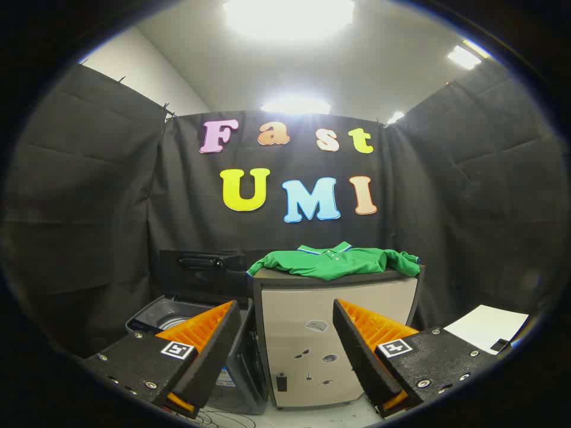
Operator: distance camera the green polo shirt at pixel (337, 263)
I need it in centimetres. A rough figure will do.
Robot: The green polo shirt at pixel (337, 263) appears at a camera distance of 44 centimeters.
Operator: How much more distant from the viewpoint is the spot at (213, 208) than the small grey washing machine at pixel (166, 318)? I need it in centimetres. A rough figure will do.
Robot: The front-to-back separation from the small grey washing machine at pixel (166, 318) back to the spot at (213, 208) is 65 centimeters.
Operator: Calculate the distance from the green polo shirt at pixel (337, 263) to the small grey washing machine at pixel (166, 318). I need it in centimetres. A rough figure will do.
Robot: The green polo shirt at pixel (337, 263) and the small grey washing machine at pixel (166, 318) are 65 centimeters apart.
